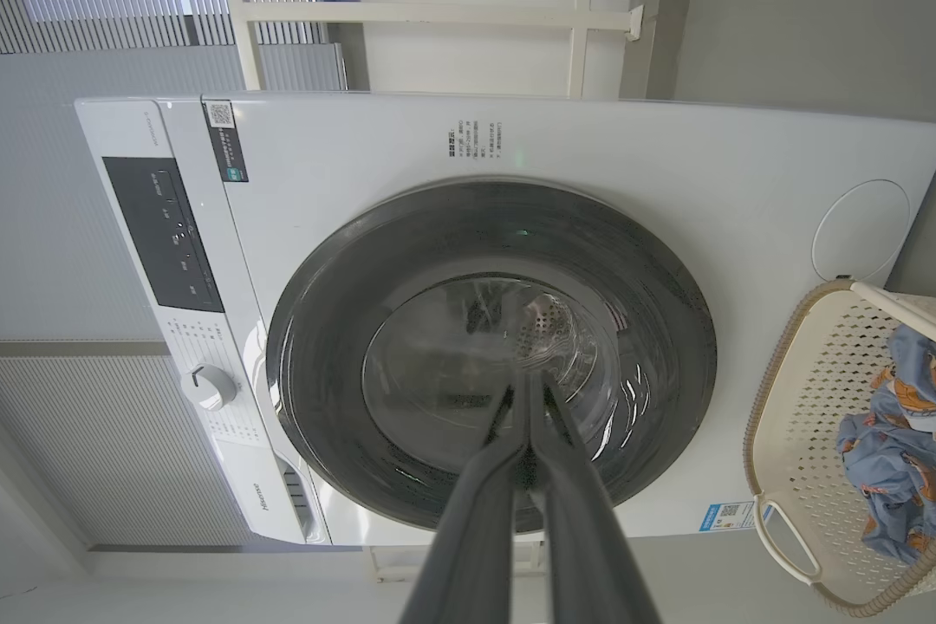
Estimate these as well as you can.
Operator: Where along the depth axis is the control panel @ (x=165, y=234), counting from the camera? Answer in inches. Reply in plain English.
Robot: The control panel @ (x=165, y=234) appears at a camera distance of 15.3 inches.
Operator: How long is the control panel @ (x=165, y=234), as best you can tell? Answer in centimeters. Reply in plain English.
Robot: The estimate for the length of the control panel @ (x=165, y=234) is 14.6 centimeters.
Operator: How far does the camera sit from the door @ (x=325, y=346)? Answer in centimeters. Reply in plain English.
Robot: In this image, the depth of the door @ (x=325, y=346) is roughly 43.2 centimeters.
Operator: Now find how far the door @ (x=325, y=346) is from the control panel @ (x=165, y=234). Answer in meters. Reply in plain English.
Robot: The 3D distance between the control panel @ (x=165, y=234) and the door @ (x=325, y=346) comes to 0.176 meters.
